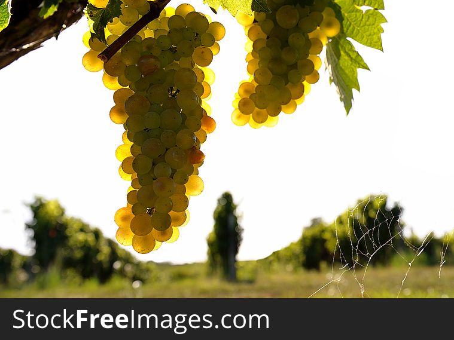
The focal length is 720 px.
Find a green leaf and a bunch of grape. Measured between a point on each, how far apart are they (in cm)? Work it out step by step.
Green leaf: at (344, 67), depth ≈ 63.3 cm
Bunch of grape: at (282, 58), depth ≈ 58.1 cm
Gap across the image ≈ 5.6 cm
Depth gap = 63.3 − 58.1 = 5.2 cm
Straight-line distance = √(gap across the image² + depth gap²) = √(5.6² + 5.2²) = 7.6 cm
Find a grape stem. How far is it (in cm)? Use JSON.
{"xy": [140, 23], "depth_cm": 47.8}
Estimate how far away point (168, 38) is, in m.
0.496
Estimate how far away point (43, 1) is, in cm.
61.6
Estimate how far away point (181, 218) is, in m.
0.472
